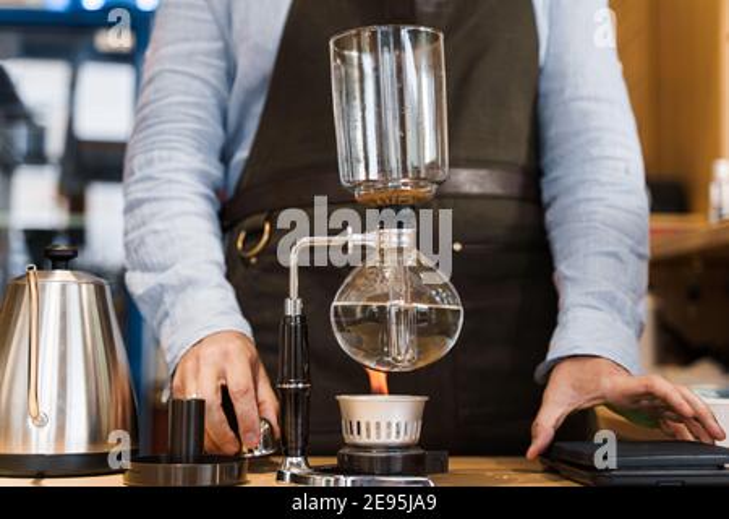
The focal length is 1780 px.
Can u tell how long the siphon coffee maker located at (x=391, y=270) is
Roughly 0.3 metres
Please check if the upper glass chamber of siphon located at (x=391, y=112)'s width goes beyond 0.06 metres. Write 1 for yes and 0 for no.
1
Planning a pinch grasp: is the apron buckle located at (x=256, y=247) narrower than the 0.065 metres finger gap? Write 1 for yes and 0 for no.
1
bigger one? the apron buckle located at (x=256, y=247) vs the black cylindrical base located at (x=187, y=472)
The black cylindrical base
